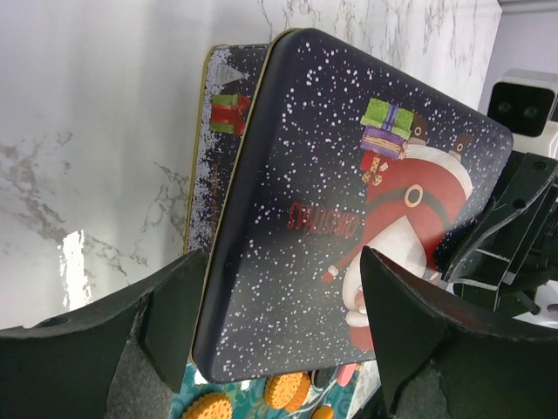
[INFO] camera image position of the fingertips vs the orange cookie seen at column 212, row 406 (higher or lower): higher
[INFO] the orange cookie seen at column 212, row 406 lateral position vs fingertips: 4.8 centimeters to the left
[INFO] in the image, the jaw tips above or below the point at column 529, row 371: above
